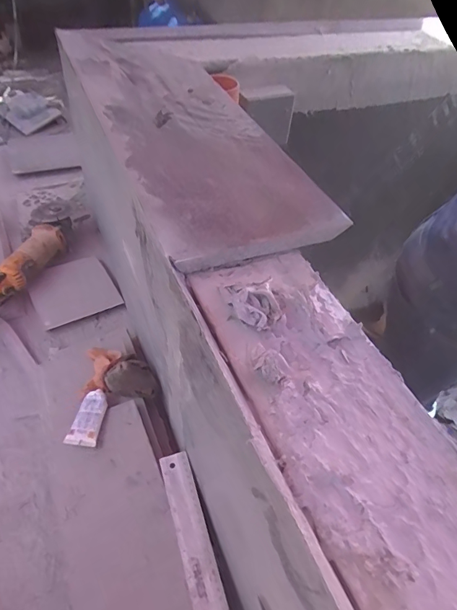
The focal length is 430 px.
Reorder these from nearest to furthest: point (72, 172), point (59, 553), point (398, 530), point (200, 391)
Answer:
1. point (398, 530)
2. point (200, 391)
3. point (59, 553)
4. point (72, 172)

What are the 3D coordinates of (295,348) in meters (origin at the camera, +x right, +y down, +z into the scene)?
(0.060, 0.039, 0.387)

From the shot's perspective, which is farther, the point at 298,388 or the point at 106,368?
the point at 106,368

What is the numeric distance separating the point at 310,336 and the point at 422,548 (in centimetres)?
17.8

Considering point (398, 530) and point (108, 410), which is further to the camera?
point (108, 410)

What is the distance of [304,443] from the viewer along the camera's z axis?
0.324m

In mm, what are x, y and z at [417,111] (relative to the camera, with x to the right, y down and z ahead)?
(517, -531, 1189)

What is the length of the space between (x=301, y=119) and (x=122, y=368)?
0.730 meters

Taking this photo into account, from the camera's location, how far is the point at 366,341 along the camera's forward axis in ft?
1.290

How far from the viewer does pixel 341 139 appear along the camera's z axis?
1165 millimetres

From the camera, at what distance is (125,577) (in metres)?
0.558

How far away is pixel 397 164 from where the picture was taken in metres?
1.305

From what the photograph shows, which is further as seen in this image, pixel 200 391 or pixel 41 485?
pixel 41 485

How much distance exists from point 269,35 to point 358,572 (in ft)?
3.806

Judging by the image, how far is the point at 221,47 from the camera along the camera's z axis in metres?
1.000

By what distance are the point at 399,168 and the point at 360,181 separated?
0.135m

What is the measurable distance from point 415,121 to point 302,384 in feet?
3.700

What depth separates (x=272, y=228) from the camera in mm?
482

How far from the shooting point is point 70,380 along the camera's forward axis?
804mm

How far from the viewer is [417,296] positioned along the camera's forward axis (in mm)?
916

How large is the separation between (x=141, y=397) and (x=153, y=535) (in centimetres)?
21.1

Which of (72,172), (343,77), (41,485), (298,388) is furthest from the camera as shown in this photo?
(72,172)

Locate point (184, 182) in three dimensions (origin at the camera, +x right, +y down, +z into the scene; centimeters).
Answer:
(-5.2, -14.2, 50.4)
